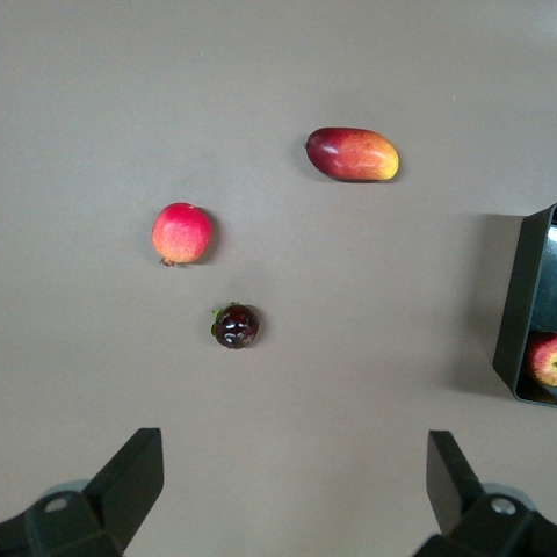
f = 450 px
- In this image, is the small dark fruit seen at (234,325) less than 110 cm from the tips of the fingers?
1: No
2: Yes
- 2
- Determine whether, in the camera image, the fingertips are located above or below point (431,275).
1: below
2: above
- 1
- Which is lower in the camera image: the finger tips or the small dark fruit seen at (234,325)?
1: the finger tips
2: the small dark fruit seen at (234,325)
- 1
